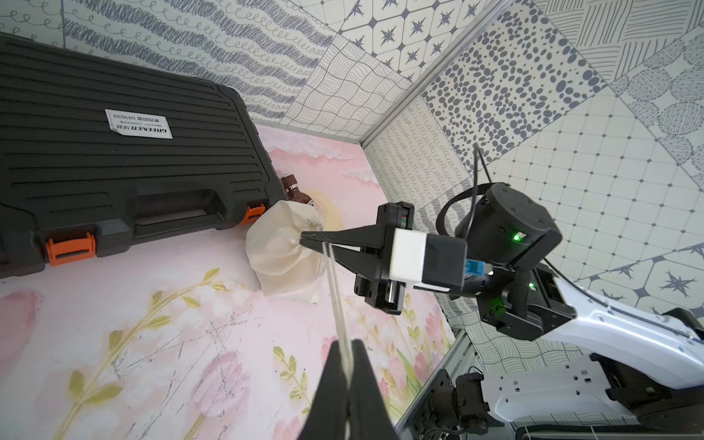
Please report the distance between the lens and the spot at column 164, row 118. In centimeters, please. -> 38.7
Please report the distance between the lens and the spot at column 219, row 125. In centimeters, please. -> 45.1
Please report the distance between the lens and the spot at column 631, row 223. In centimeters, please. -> 56.1
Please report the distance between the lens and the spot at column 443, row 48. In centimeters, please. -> 77.0
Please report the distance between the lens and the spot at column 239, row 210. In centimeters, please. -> 41.0
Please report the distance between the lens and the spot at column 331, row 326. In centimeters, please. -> 50.1
